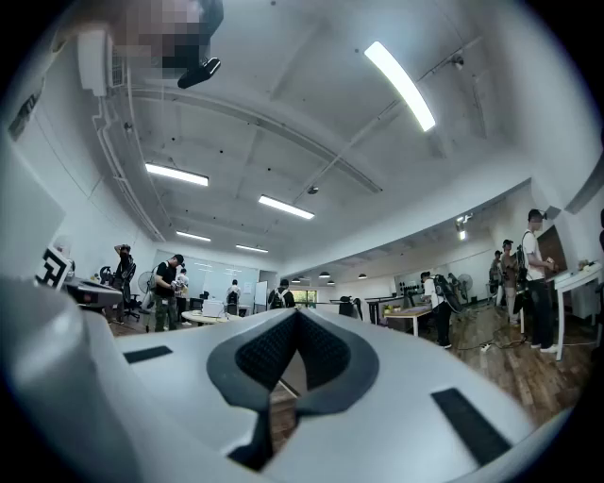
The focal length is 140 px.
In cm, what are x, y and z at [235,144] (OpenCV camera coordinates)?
(-125.1, -180.7, 229.8)

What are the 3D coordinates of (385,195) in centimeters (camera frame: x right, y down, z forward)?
(193.6, -99.7, 291.9)

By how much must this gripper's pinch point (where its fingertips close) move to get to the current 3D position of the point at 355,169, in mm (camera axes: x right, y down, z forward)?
(1067, -1419, 2419)

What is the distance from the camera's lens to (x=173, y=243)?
477.1cm

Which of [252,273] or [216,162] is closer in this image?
[216,162]

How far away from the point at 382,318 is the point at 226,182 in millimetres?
4775

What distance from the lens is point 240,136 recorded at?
7.020 ft

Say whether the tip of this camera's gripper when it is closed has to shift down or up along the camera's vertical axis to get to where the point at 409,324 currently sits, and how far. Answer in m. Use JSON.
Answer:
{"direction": "down", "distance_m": 2.459}

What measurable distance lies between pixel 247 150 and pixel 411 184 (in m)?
3.327

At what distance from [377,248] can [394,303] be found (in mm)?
1442

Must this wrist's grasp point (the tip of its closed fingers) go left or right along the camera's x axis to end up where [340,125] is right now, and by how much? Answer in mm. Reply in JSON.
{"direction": "right", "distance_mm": 623}

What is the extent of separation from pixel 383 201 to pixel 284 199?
99.97 inches

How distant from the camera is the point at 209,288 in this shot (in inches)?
199.01

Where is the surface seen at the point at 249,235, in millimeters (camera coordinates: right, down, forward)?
(-2259, -170, 6074)

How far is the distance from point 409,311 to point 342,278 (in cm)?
406.3

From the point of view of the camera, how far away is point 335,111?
5.416ft

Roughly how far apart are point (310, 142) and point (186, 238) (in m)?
6.066

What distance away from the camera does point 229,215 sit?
4.681 m

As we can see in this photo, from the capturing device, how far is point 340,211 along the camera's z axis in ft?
13.580

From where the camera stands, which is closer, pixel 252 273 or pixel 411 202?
pixel 411 202

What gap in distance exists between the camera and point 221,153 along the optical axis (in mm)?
2441

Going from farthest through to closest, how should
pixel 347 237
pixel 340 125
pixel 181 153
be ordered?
pixel 347 237 → pixel 181 153 → pixel 340 125

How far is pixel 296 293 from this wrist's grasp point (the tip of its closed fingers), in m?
6.467

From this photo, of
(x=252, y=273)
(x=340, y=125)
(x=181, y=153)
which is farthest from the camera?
(x=252, y=273)

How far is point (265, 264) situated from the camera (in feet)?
21.286

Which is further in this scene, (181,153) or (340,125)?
(181,153)

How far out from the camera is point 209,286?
5.059 metres
